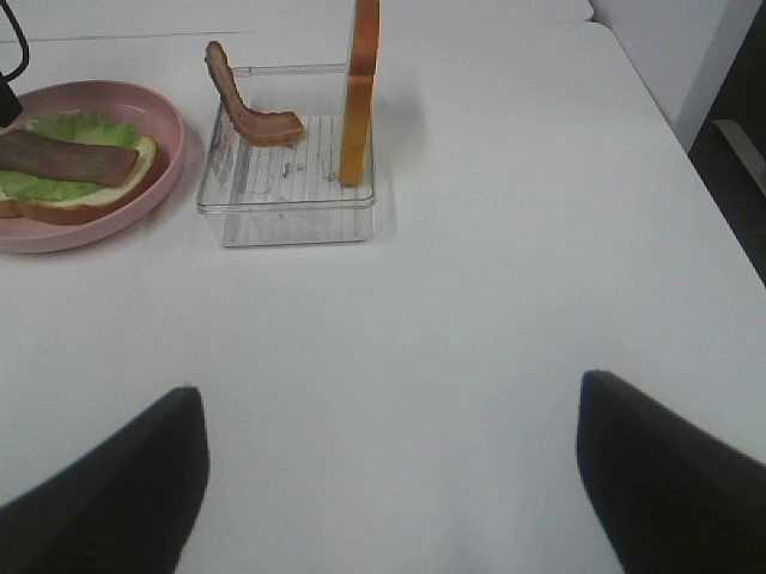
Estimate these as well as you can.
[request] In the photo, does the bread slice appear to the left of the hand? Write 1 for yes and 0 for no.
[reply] 1
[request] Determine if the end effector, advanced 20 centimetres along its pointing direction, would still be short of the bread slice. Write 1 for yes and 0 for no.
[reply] 1
